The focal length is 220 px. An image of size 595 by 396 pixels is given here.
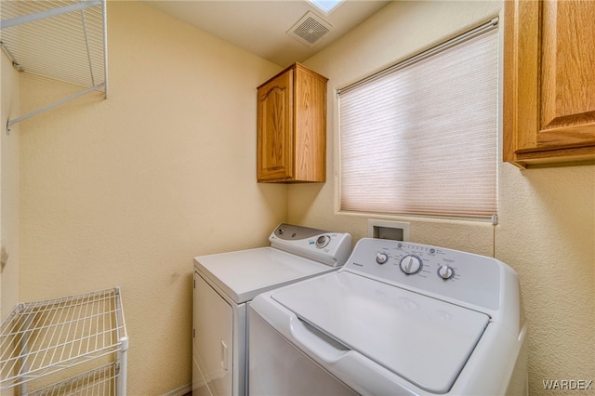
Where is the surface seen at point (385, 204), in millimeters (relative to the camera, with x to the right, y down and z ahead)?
(551, 44, 1400)

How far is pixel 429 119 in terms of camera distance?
121 cm

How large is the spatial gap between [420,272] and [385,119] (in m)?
0.93

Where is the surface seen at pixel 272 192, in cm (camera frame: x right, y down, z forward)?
(-22, -5, 200)

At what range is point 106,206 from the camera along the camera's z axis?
49.9 inches

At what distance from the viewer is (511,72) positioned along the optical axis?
2.25 ft

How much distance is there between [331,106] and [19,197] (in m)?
1.85

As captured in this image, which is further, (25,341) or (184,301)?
(184,301)

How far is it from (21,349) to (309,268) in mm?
1403

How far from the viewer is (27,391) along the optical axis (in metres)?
1.05

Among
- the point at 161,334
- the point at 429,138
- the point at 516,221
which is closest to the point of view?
the point at 516,221

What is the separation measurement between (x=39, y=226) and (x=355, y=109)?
1.92 metres

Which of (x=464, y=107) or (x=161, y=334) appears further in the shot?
(x=161, y=334)

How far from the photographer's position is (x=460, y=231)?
3.51 ft

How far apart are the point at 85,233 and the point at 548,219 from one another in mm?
2146

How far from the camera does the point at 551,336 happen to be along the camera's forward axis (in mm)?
847

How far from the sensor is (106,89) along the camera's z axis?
3.96 ft

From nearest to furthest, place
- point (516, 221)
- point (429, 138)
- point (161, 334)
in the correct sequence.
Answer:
point (516, 221), point (429, 138), point (161, 334)

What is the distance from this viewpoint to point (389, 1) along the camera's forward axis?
1.35 metres

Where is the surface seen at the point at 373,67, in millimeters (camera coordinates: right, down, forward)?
(491, -846, 1445)

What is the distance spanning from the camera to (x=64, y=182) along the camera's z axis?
116 cm

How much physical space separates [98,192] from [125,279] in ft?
1.71
